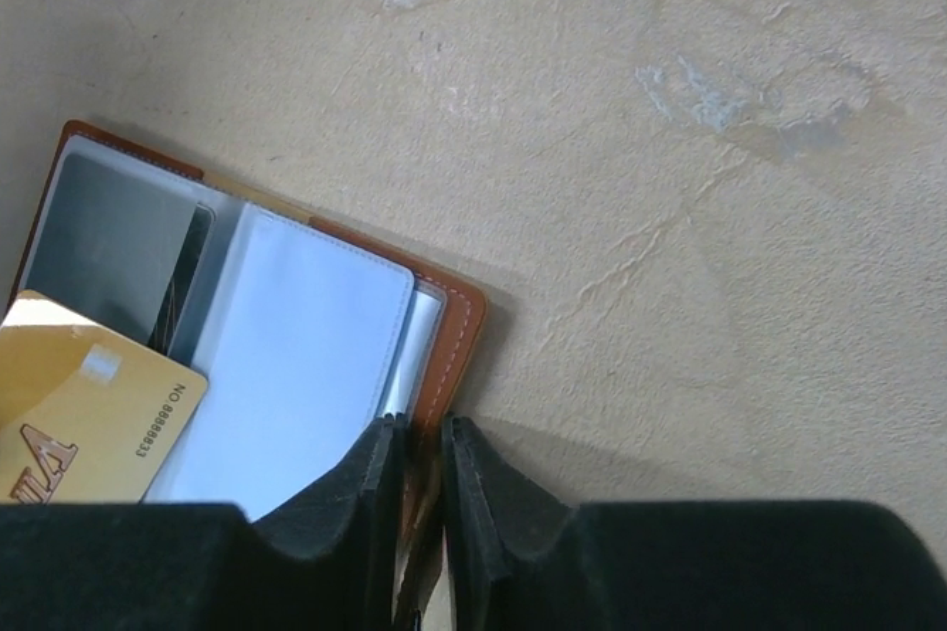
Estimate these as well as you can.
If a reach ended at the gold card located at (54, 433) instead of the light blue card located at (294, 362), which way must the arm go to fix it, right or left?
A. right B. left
A
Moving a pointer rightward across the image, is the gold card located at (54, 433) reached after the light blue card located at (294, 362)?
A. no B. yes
A
